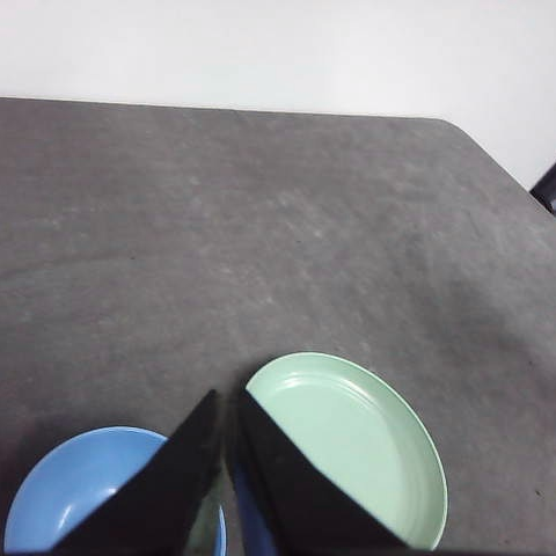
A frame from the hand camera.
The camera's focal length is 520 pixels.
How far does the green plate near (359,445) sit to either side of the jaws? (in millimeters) right by 120
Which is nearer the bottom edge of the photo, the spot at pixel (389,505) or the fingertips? the spot at pixel (389,505)
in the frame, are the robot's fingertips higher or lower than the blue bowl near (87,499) higher
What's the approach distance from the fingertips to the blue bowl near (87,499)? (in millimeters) 196
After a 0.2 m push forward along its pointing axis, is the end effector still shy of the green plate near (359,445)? yep
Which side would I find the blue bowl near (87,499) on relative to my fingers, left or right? left
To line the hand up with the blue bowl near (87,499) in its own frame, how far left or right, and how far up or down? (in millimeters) left by 103, down by 212
